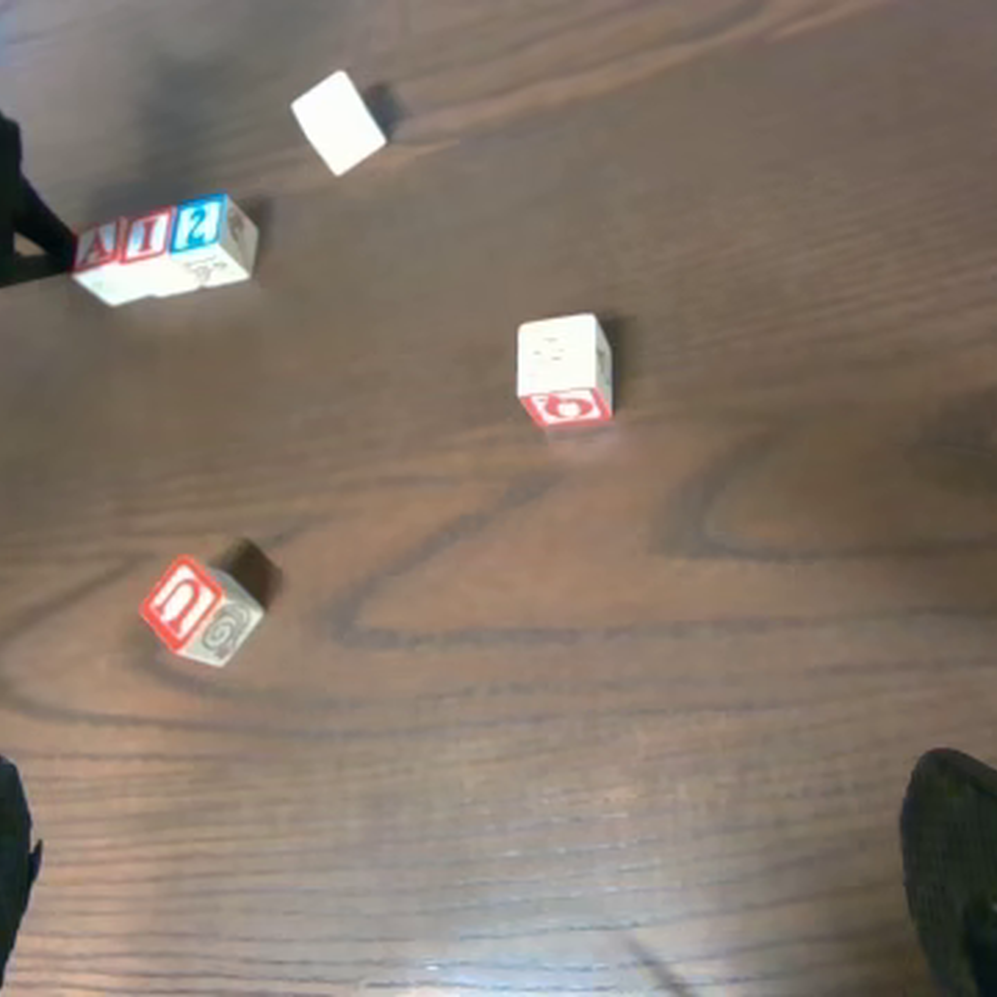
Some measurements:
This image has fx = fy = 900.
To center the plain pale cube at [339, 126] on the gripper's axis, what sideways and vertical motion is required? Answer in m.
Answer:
Move 0.057 meters left and 0.054 meters up.
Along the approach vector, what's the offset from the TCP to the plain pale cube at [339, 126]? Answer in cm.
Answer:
Roughly 39.3 centimeters ahead of the tips.
